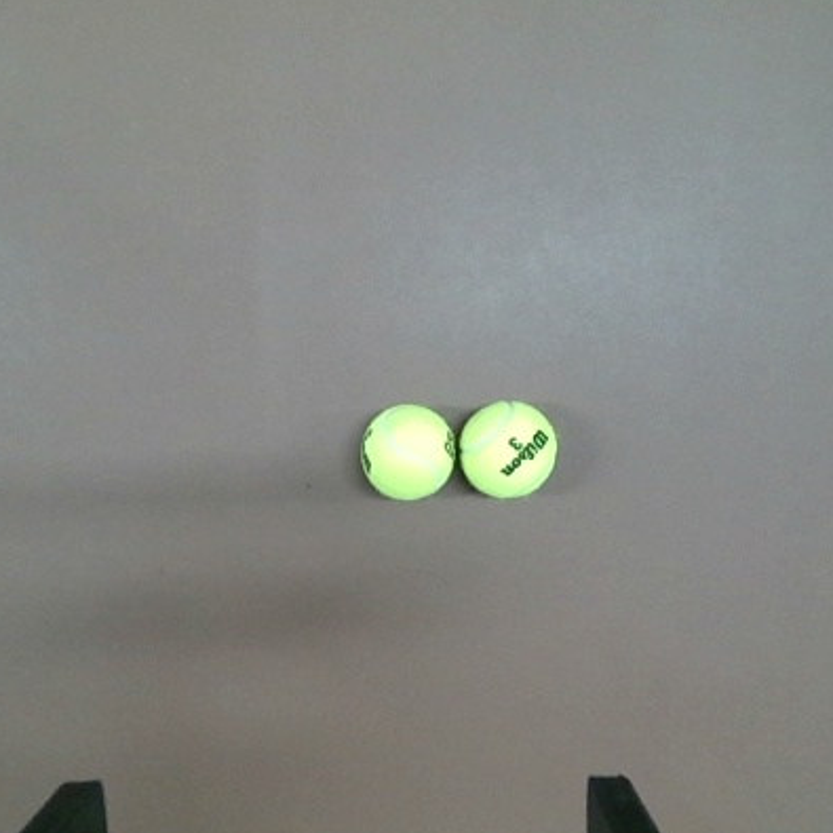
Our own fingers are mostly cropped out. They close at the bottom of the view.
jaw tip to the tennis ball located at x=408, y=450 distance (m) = 0.404
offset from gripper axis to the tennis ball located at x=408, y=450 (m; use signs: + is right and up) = 0.019, 0.045
